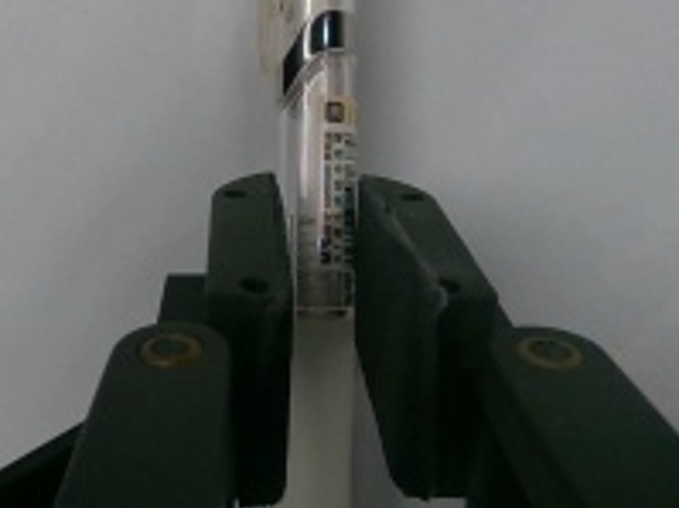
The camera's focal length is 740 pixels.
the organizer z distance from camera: organizer not found
